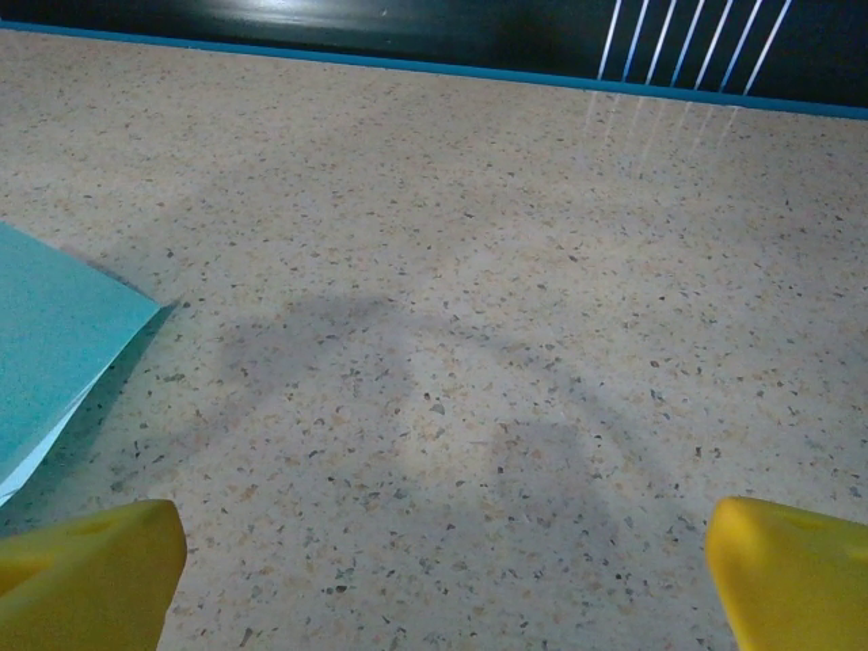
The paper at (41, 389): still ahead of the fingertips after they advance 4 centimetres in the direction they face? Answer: yep
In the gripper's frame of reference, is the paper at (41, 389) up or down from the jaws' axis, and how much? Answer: Move 2.7 centimetres down.
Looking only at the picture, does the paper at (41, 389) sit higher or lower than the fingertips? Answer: In the picture, the paper at (41, 389) appears higher than the fingertips.
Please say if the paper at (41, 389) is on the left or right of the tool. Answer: Left, judging by the image.
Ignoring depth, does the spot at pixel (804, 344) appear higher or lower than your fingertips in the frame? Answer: The spot at pixel (804, 344) is higher in the frame.
